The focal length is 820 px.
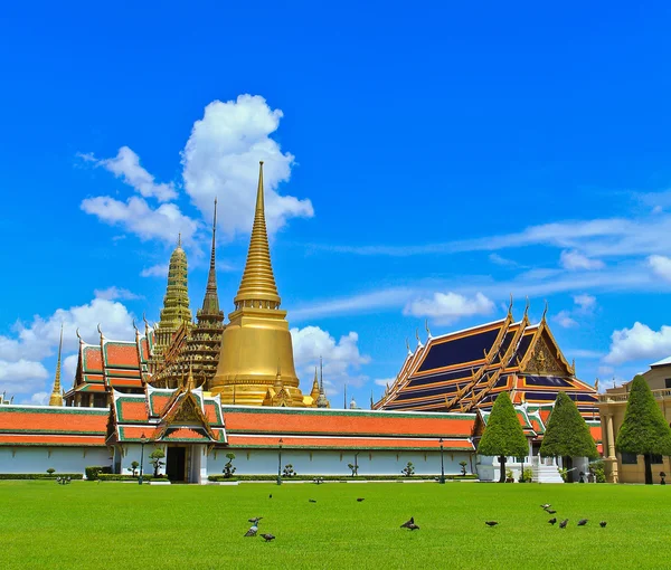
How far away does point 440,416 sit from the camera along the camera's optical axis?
53125 mm

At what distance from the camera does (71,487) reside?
33594 millimetres

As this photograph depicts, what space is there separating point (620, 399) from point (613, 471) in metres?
4.01

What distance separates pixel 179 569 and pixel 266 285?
56.7m

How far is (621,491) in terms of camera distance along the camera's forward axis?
3148 cm

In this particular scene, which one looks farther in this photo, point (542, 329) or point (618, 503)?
point (542, 329)

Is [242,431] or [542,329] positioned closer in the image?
[242,431]

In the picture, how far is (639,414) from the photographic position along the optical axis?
133ft

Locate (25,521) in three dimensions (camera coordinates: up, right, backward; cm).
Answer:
(-492, -646, -1714)

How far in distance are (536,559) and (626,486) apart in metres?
27.9

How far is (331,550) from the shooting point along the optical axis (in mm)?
12336

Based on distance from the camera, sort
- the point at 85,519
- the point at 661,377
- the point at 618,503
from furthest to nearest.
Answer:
the point at 661,377, the point at 618,503, the point at 85,519

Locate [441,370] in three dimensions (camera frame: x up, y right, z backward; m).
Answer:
(-7.34, 9.07, -70.69)

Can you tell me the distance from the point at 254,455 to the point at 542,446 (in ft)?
53.1

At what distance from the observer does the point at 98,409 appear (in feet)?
157

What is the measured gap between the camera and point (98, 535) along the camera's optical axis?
14.4m

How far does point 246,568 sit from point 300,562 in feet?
2.81

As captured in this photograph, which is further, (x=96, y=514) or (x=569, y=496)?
(x=569, y=496)

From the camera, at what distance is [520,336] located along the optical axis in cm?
6544

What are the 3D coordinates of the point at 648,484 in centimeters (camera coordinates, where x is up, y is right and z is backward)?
(-978, 1532, -4038)

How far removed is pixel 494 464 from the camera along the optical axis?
50.1m

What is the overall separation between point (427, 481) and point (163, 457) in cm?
1566

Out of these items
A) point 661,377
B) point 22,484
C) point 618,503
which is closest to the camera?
point 618,503
